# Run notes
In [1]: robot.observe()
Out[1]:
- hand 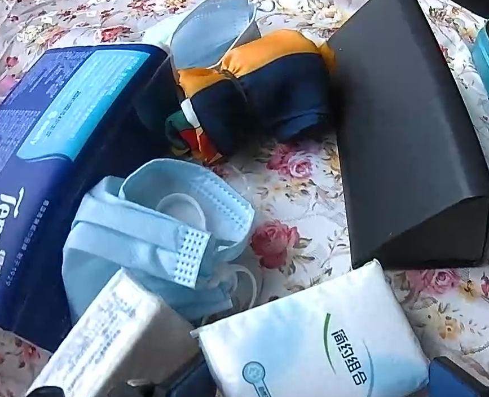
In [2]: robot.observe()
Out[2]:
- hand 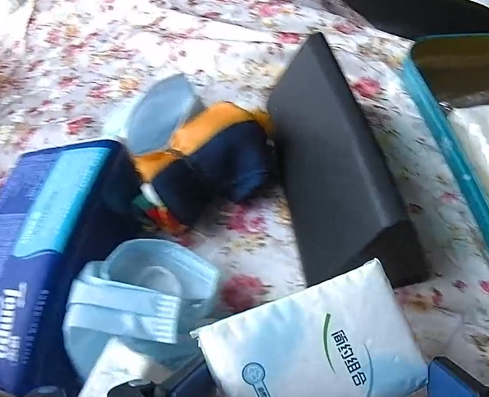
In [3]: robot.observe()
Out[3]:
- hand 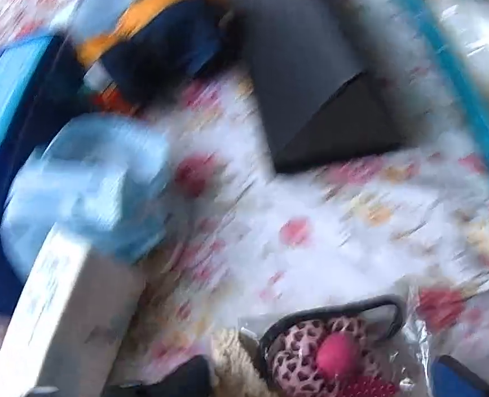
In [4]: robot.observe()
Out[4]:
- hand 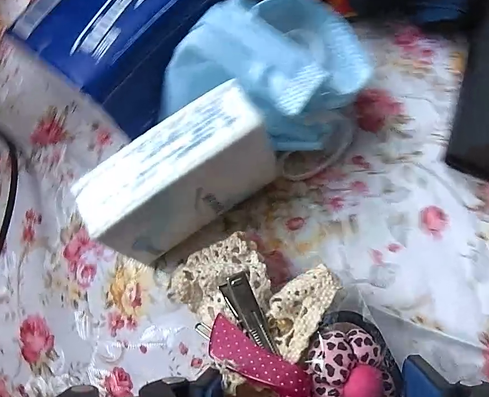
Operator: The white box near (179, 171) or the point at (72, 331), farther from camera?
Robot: the point at (72, 331)
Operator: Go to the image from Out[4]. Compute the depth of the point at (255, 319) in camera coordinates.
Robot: 13.1 centimetres
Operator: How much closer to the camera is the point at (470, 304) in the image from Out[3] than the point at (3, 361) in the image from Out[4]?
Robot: 2.8 centimetres
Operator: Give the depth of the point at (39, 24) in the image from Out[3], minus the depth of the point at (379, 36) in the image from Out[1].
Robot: 10.2 centimetres
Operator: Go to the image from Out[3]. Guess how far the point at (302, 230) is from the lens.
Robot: 17.8 centimetres
